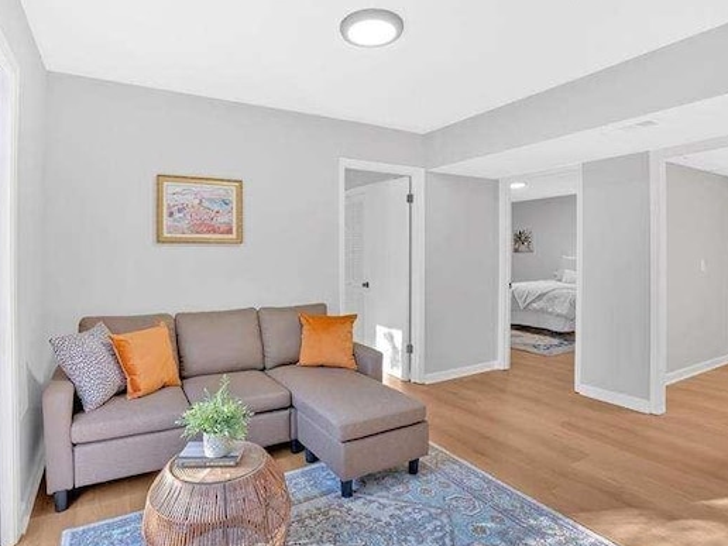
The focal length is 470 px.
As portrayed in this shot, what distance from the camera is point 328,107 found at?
366 cm

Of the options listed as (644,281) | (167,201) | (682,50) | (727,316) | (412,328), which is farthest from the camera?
(727,316)

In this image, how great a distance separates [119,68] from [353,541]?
296 cm

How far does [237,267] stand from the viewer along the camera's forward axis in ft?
11.5

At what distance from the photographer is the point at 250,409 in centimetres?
270

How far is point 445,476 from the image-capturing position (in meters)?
2.65

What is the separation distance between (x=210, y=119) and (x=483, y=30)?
6.55ft

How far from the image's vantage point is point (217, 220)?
342 centimetres

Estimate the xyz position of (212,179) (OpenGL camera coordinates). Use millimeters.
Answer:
(-1124, 691, -3387)

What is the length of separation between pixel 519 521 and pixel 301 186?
2.72m

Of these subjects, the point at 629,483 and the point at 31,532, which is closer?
the point at 31,532

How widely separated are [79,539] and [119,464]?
0.39 metres

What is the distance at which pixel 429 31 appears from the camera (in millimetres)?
2421

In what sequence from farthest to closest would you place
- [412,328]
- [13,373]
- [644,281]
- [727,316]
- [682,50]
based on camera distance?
[727,316] → [412,328] → [644,281] → [682,50] → [13,373]

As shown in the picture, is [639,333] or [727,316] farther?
[727,316]

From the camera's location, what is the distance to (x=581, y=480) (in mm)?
2654

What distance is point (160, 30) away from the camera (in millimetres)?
2352

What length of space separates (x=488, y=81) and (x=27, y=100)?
2696mm

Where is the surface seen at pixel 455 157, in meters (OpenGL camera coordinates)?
(0.80, 1.03, -4.16)

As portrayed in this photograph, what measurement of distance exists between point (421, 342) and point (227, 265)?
6.46ft

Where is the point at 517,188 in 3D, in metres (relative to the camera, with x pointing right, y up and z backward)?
(2.38, 1.33, -7.38)

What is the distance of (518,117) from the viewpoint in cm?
355

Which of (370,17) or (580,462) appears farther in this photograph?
(580,462)
